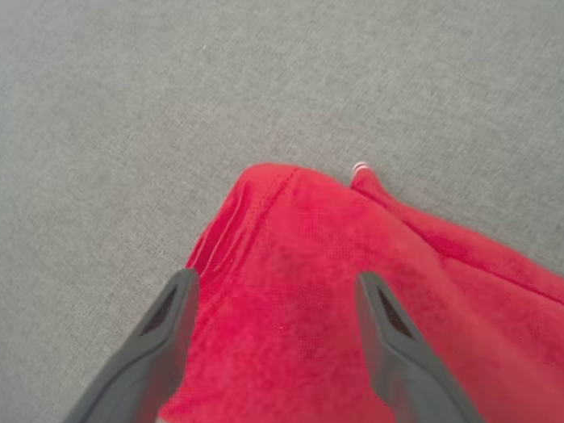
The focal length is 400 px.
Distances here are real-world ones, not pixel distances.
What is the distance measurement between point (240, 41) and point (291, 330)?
0.198 metres

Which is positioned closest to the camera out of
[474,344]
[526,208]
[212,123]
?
[474,344]

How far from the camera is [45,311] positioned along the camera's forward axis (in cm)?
24.8

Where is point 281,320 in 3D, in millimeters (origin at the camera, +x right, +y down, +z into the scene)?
(0, 40, 148)

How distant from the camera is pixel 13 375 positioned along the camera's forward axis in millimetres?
245

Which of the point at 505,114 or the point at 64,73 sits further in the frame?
the point at 64,73

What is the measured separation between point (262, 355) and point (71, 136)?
0.222 meters

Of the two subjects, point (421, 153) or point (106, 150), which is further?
point (106, 150)

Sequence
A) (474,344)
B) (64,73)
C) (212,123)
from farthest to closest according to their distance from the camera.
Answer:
(64,73) > (212,123) > (474,344)

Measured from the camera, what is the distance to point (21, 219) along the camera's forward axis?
27.4cm

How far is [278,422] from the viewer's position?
14.1 centimetres

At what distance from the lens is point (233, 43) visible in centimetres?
26.6

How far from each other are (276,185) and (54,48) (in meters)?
0.276

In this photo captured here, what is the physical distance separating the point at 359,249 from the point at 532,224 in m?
0.092

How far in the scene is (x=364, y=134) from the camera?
217mm

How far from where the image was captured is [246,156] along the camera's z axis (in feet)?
0.760

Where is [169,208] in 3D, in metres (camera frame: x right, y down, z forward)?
(-0.067, -0.002, 0.236)

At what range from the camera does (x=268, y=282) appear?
0.152 meters

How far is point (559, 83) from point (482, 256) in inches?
4.44

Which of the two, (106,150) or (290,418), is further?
(106,150)

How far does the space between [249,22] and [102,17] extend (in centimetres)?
13.7

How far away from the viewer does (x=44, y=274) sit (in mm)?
255

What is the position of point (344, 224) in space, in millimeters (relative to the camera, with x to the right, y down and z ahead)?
(23, 5, 149)
